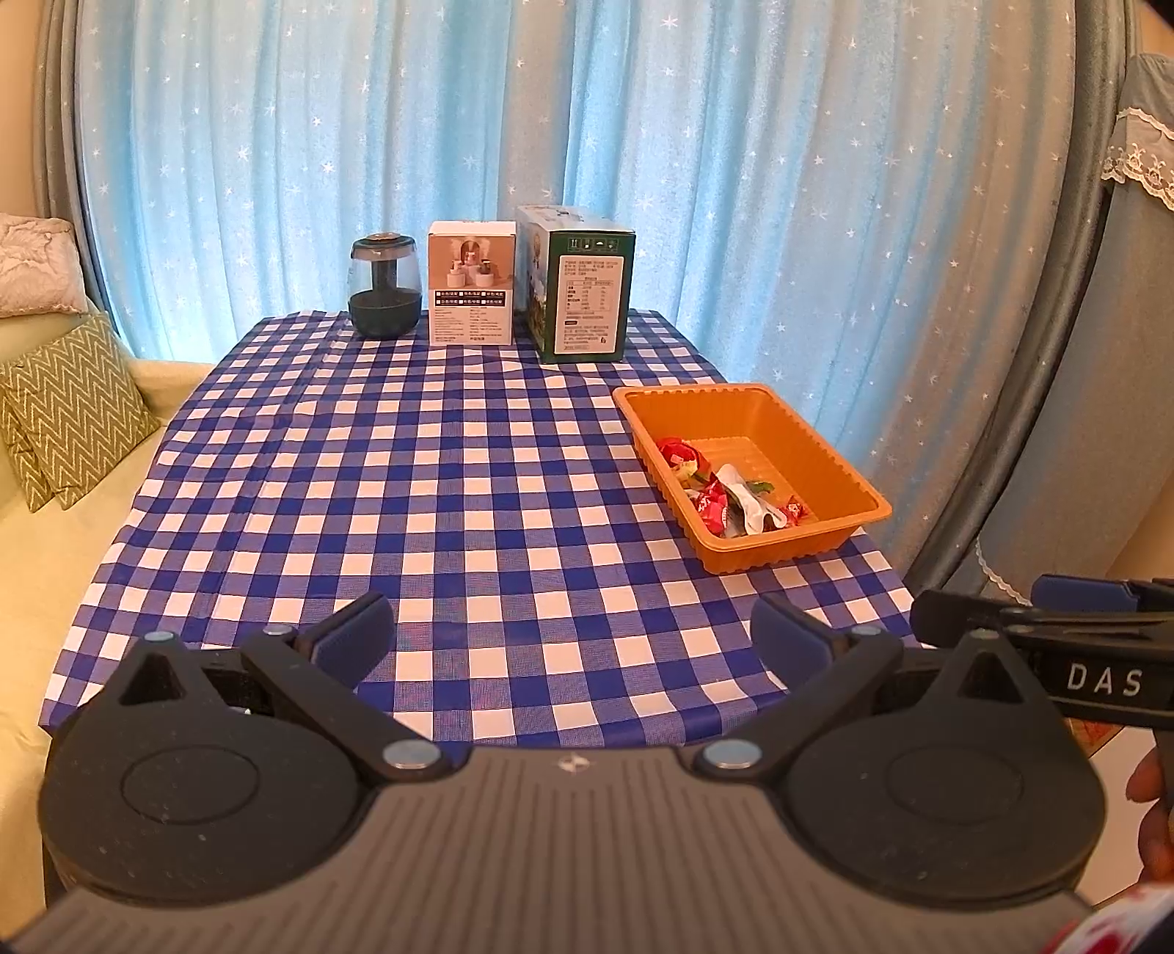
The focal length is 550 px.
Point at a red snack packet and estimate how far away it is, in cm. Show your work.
Location: (711, 501)
Edges: (705, 486), (725, 529)
Size in the image = √((725 - 705)² + (529 - 486)²) = 47 px
True size ≈ 4.3 cm
Depth = focal length · true size / size in the image = 550 · 4.3 / 47 = 50.3 cm
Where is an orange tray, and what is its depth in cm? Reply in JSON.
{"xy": [743, 425], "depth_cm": 67.8}
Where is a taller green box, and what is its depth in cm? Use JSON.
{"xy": [572, 276], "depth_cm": 74.5}
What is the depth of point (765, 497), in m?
0.586
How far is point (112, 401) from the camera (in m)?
1.006
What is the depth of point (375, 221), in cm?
102.6
